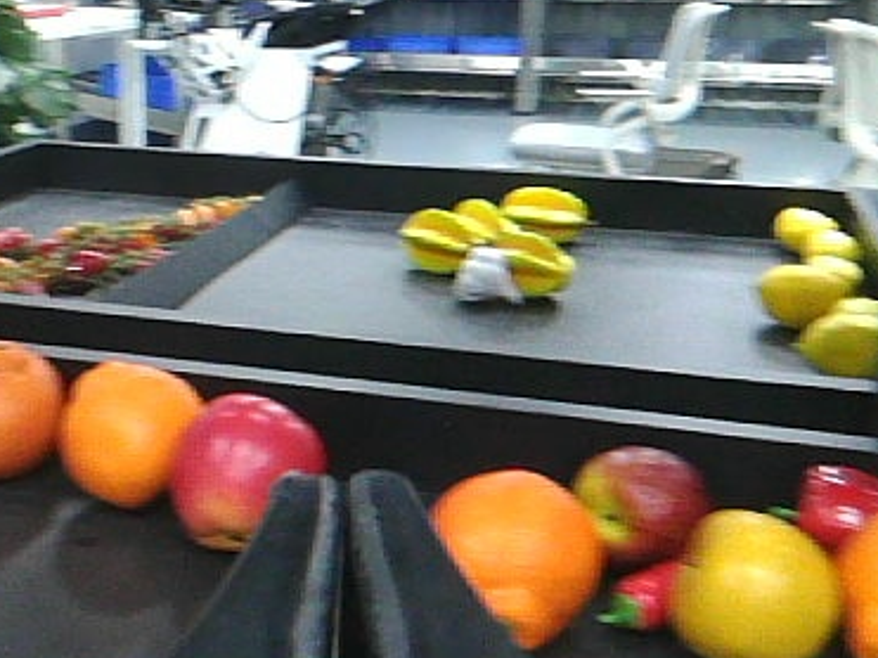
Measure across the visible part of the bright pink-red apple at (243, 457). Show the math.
True size: about 9.2 cm
Endpoints: (179, 517), (292, 413)
Size in the image = sqrt((292 - 179)^2 + (517 - 413)^2) = 154 px
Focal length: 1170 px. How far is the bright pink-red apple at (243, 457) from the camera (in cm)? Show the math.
Depth = focal length * true size / size in the image = 1170 * 9.2 / 154 = 69.9 cm
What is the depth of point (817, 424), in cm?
83.0
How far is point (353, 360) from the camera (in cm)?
91.1
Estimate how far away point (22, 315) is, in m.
0.984
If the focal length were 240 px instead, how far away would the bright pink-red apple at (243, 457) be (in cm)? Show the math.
Depth = focal length * true size / size in the image = 240 * 9.2 / 154 = 14.3 cm
